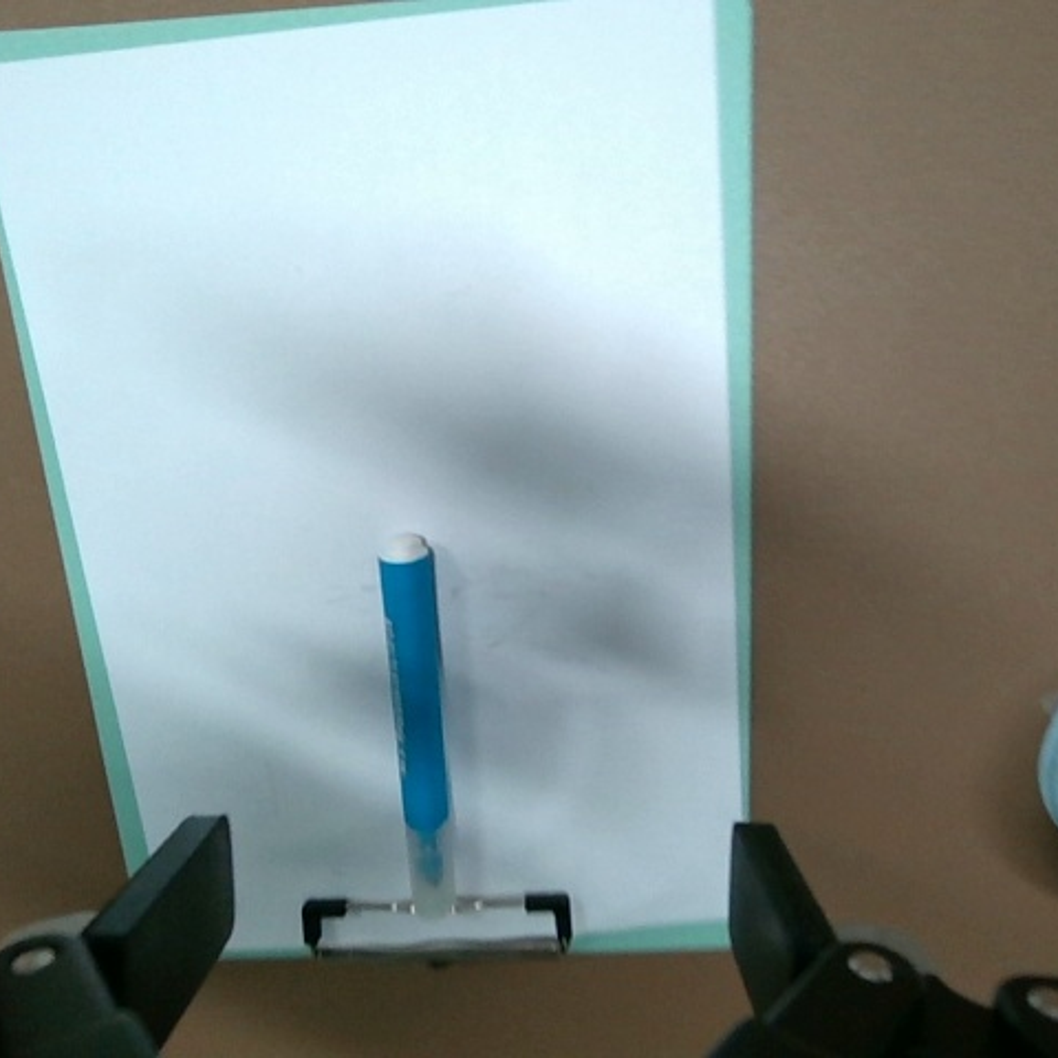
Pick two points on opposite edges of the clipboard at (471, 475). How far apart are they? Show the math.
True size ≈ 22.3 cm
Endpoints: (46, 482), (749, 472)
Apparent size = √((749 − 46)² + (482 − 472)²) = 703 px
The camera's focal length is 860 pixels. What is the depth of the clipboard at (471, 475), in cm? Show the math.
Depth = focal length × true size / apparent size = 860 × 22.3 / 703 = 27.3 cm
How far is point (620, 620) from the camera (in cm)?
27.6
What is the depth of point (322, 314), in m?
0.26
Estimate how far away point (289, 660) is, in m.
0.28
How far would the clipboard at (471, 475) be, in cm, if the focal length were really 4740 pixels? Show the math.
Depth = focal length × true size / apparent size = 4740 × 22.3 / 703 = 150.4 cm
